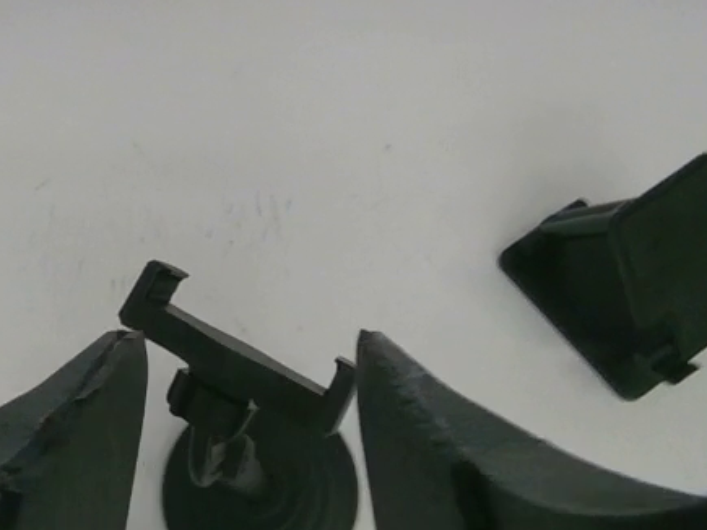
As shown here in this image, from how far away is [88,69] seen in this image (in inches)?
22.10

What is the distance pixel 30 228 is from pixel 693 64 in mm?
497

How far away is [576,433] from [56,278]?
0.353 m

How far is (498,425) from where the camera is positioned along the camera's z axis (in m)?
0.098

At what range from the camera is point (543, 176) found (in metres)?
0.503

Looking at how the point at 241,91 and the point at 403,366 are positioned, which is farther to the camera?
the point at 241,91

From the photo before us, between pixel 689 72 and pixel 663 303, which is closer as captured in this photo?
pixel 663 303

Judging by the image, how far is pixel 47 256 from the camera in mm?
487

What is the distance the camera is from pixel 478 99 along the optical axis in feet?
1.745

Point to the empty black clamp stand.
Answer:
(254, 465)

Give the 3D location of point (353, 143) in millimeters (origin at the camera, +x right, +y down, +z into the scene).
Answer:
(-2, -88, 520)

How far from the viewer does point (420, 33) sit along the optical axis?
561 millimetres

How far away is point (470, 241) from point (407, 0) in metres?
0.220

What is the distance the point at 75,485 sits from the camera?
88 mm

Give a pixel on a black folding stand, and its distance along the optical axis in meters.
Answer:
[639, 270], 0.360 meters

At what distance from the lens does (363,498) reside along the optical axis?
0.413m

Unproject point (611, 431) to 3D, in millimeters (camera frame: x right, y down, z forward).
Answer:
(146, 96, 428)

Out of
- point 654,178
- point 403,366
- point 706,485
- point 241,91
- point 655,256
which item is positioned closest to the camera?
point 403,366

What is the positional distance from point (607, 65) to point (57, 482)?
537mm
